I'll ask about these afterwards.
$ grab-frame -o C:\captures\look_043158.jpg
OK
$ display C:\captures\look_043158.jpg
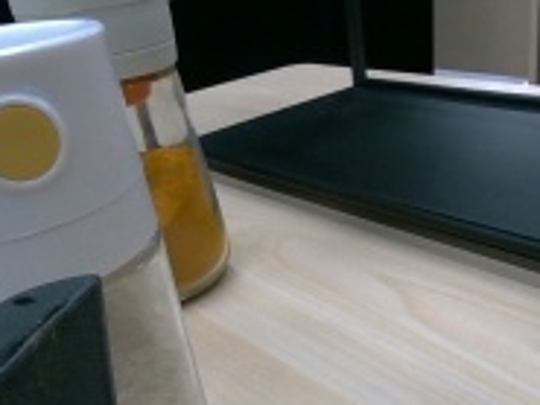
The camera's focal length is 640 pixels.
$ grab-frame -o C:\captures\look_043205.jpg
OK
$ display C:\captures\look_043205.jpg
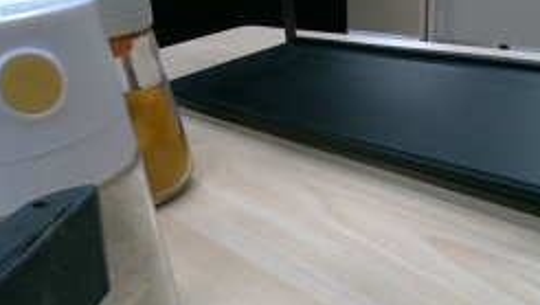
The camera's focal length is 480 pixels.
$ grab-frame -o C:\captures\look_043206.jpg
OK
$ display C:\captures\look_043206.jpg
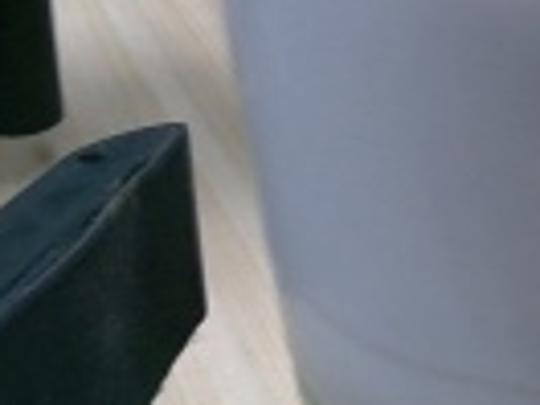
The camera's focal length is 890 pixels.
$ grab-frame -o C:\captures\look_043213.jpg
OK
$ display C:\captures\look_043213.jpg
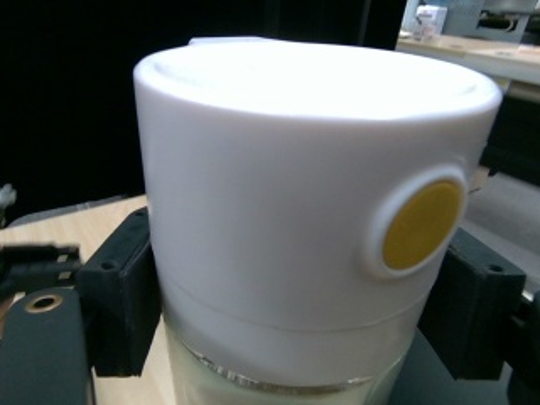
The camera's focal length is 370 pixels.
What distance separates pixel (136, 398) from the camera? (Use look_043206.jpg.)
Close to 91 mm.
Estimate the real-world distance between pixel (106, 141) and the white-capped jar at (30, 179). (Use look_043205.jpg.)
About 23 mm apart.
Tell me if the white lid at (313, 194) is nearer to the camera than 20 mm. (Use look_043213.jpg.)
No.
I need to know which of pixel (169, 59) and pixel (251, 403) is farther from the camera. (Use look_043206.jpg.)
Looks like pixel (169, 59).
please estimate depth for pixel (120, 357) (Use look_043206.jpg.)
Around 87 mm.
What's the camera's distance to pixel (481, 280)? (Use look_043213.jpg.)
Roughly 74 mm.
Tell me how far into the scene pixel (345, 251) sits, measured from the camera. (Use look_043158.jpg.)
Looks like 311 mm.
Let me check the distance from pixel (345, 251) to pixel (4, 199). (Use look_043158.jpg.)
Close to 202 mm.
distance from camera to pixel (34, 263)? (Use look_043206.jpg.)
I'd say 75 mm.
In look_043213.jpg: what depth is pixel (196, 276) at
63 mm.
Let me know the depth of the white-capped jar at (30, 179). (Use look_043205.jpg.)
It's about 130 mm away.
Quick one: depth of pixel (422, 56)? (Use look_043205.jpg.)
478 mm from the camera.
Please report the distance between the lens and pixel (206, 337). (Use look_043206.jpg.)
Roughly 224 mm.
